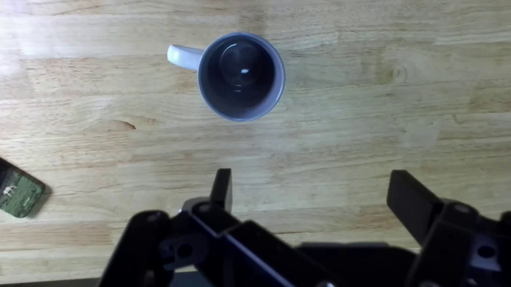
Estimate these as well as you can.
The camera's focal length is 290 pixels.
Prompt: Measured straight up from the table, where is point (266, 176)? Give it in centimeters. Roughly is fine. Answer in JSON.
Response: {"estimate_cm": 0}

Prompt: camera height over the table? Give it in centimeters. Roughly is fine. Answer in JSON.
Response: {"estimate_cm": 41}

